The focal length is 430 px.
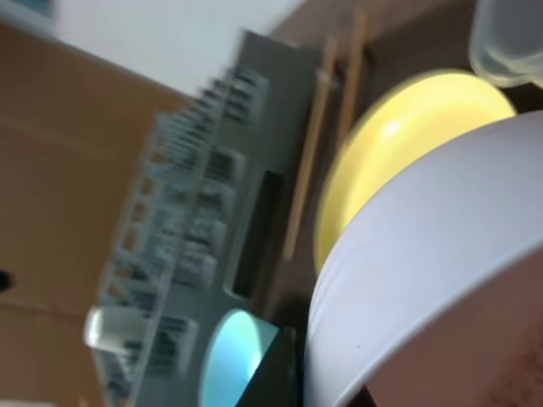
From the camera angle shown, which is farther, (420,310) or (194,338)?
(194,338)

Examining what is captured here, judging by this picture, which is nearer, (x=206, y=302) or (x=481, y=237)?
(x=481, y=237)

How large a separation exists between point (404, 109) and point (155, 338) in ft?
1.085

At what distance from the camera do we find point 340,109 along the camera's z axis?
43.2 centimetres

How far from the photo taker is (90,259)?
1043 mm

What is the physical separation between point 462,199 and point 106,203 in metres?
1.078

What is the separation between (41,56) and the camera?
101.2 centimetres

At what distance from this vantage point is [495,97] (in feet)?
0.775

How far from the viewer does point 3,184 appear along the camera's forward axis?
3.185ft

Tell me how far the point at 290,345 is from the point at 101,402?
112.9cm

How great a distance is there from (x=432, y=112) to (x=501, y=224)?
26.4cm

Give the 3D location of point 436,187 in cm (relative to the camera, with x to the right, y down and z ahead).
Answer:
(3.2, -0.3, 8.1)

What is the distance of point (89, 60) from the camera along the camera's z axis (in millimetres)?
1055

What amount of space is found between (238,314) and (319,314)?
31.6 cm

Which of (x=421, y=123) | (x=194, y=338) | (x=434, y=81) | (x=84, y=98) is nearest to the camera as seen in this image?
(x=434, y=81)

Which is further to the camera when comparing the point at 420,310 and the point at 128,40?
the point at 128,40

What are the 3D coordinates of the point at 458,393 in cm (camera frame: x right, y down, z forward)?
(5.7, 5.8, 12.6)

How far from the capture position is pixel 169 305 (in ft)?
1.489

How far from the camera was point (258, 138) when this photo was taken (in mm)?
495

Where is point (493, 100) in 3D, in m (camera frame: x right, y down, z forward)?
(0.128, -0.060, 0.240)

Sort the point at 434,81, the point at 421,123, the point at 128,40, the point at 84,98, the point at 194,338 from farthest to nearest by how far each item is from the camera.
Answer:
the point at 84,98
the point at 128,40
the point at 194,338
the point at 421,123
the point at 434,81

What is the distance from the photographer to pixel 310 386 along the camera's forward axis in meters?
0.072
